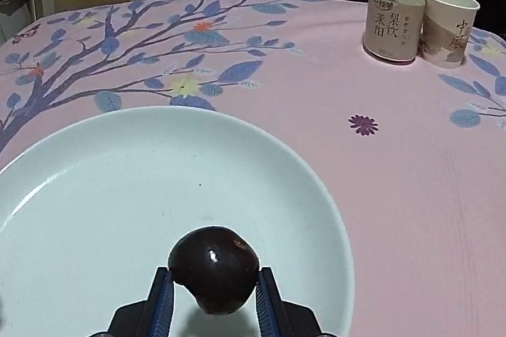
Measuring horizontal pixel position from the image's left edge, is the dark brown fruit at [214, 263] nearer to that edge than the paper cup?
Yes

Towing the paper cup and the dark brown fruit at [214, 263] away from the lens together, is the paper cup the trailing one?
No

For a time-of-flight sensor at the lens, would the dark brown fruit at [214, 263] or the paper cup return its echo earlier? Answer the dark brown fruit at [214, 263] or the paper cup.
The dark brown fruit

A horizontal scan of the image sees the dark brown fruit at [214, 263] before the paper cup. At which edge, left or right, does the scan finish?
Right

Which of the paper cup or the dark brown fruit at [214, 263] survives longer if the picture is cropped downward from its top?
The dark brown fruit

